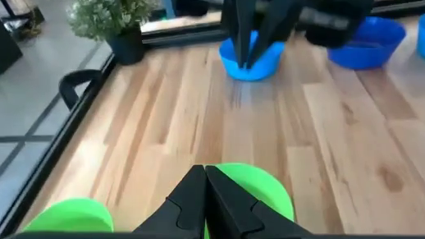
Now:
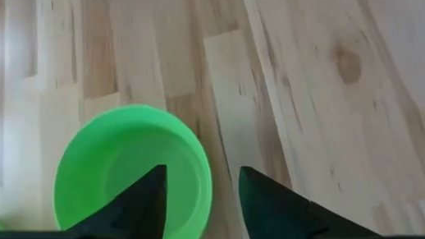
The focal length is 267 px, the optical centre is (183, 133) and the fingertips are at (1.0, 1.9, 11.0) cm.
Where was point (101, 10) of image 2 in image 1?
[218, 119]
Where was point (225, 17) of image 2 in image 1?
[302, 138]
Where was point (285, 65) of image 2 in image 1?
[345, 173]
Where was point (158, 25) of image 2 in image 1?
[255, 134]
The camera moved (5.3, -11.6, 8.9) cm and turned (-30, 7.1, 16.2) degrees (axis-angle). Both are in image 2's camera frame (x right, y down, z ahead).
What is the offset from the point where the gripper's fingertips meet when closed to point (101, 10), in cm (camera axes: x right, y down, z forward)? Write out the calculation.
Same point in image 1: (218, 119)
Lens distortion: small
With the camera's turn undone = (218, 119) rotated by (30, -7.1, -16.2) degrees = (159, -44)
Shift in x = 159 - 101 = 58 px
Pixels from centre = 159 - 183 = -24 px
Depth = (focal length * move right - pixels from centre * move ahead) / shift = (267 * 5.3 - (-24) * 8.9) / 58 = (1415.1 - (-213.6)) / 58 = 1628.7 / 58 = 28.1 cm
Right of the camera ~ -8.8 cm
Down from the camera ~ -13.1 cm
Offset = (right, down, depth) - fingertips = (-8.8, -13.1, 28.1) - (1.0, 1.9, 11.0) = (-9.8, -15.0, 17.1) cm
Would closing now pinch that exact spot? no
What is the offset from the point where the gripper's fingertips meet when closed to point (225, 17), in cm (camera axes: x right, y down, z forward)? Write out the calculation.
Same point in image 1: (302, 138)
Lens distortion: small
With the camera's turn undone = (302, 138) rotated by (30, -7.1, -16.2) degrees = (255, -45)
Shift in y = -45 - 17 = -62 px
Pixels from centre = -45 - 133 = -178 px
Depth = (focal length * move down - pixels from centre * move ahead) / shift = (267 * (-11.6) - (-178) * 8.9) / (-62) = (-3097.2 - (-1584.2)) / (-62) = -1513 / (-62) = 24.4 cm
Right of the camera = (x - centre x) * depth / focal length = (225 - 183) * 24.4 / 267 = 3.8 cm
Down from the camera = (y - centre y) * depth / focal length = (17 - 133) * 24.4 / 267 = -10.6 cm
Offset = (right, down, depth) - fingertips = (3.8, -10.6, 24.4) - (1.0, 1.9, 11.0) = (2.8, -12.5, 13.4) cm
Would closing now pinch that exact spot? no
